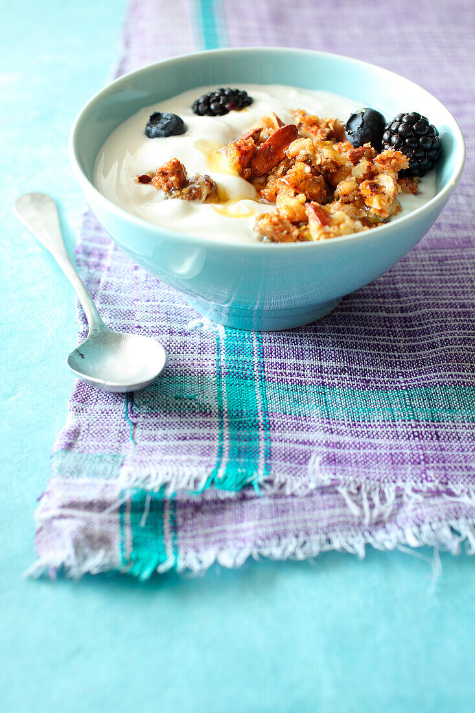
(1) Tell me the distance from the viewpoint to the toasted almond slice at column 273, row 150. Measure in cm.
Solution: 37.4 centimetres.
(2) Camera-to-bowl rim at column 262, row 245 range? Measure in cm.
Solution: 31.6 centimetres.
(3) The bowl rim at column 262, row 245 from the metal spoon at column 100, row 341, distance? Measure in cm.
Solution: 7.8 centimetres.
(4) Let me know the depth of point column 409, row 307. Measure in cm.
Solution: 38.6 centimetres.
